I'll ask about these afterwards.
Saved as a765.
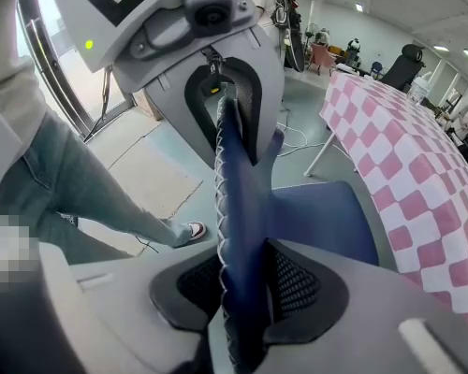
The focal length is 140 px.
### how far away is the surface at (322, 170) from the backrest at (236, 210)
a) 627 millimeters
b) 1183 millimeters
b

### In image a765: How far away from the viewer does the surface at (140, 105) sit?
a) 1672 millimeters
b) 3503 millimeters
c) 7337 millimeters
a

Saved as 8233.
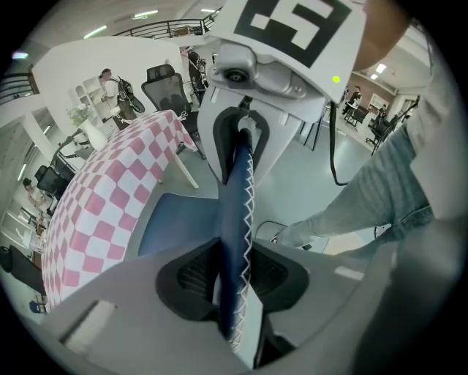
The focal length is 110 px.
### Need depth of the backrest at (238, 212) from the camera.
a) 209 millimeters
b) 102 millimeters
b

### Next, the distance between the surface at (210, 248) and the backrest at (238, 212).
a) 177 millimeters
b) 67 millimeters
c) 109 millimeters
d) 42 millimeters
d

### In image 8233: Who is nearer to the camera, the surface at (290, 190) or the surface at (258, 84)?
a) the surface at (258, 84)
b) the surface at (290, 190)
a

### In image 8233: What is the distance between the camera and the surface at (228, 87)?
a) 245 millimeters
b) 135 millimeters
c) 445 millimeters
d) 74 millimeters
d

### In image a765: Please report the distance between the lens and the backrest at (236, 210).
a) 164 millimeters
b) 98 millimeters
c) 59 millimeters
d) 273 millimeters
b

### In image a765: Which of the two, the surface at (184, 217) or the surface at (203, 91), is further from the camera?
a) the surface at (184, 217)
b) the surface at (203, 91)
b

